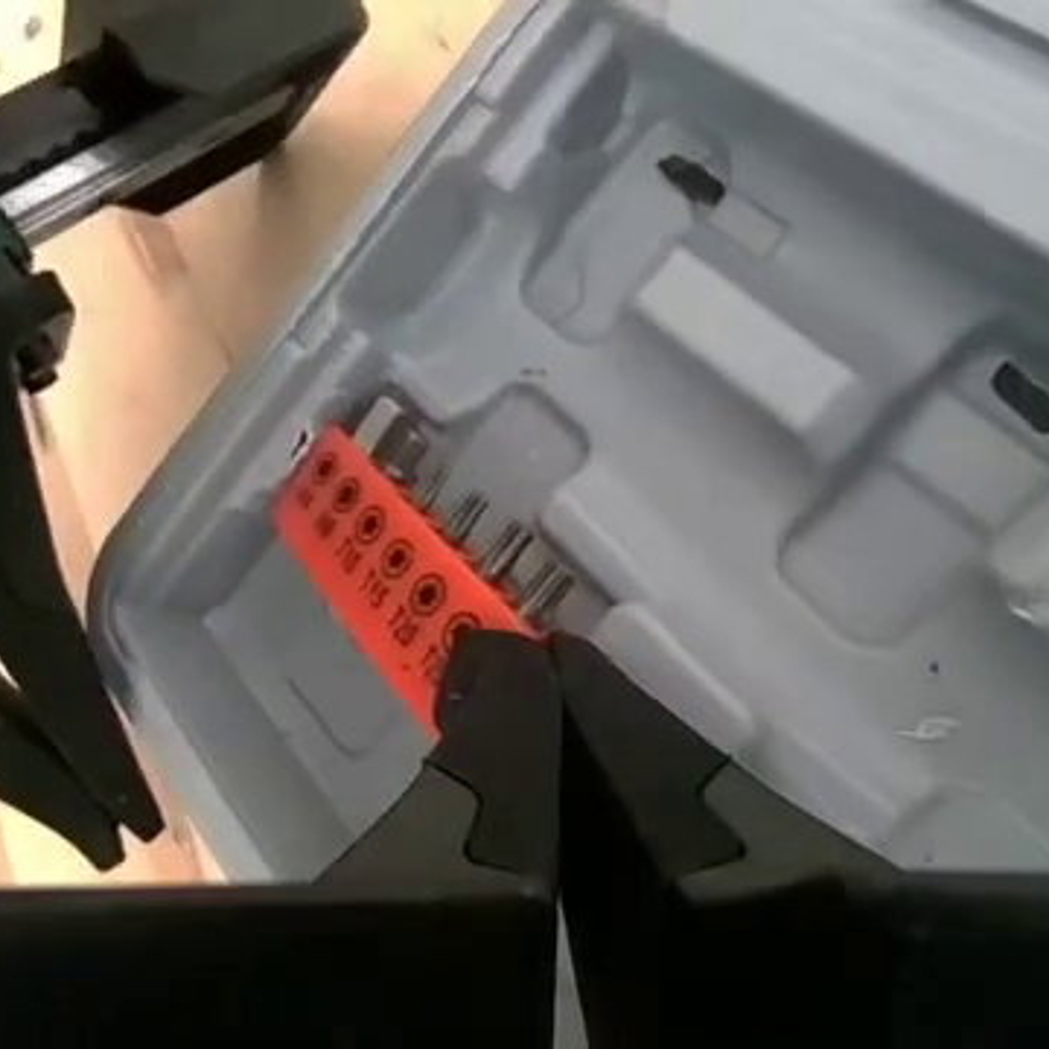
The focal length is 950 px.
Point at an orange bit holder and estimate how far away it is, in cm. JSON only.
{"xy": [386, 572], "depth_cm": 13.0}
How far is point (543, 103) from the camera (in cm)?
12.9
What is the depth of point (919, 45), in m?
0.111
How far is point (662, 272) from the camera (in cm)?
12.7
